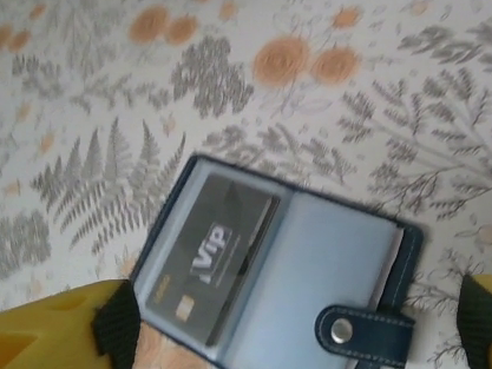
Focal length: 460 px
In the camera image, which side of the dark card marked VIP at (208, 259), left or right, is the one farther from the gripper? -> left
In a 180-degree rotated copy of this photo, is the gripper to the left of the dark card marked VIP at (208, 259)? -> yes
